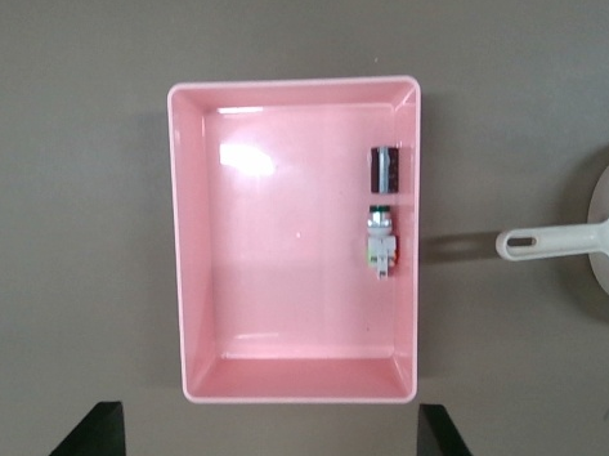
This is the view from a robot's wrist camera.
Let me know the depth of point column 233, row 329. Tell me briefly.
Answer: Relative to the camera, point column 233, row 329 sits at a depth of 60.7 centimetres.
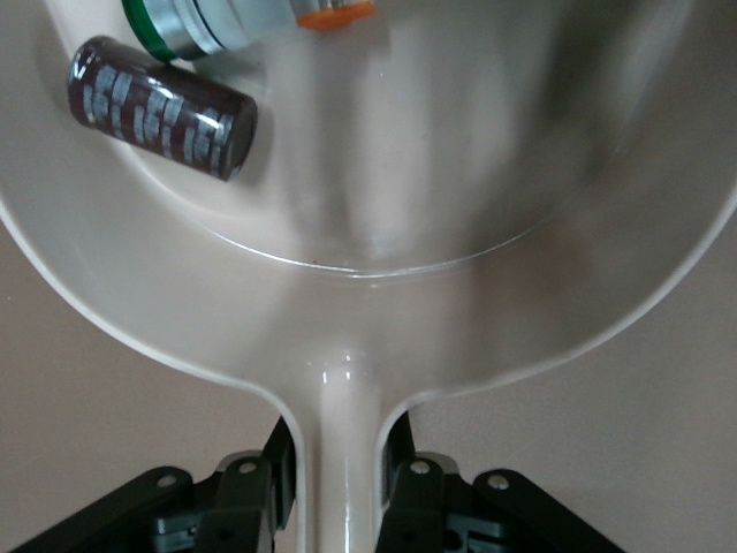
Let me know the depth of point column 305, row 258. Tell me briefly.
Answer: Relative to the camera, point column 305, row 258 sits at a depth of 17.7 centimetres.
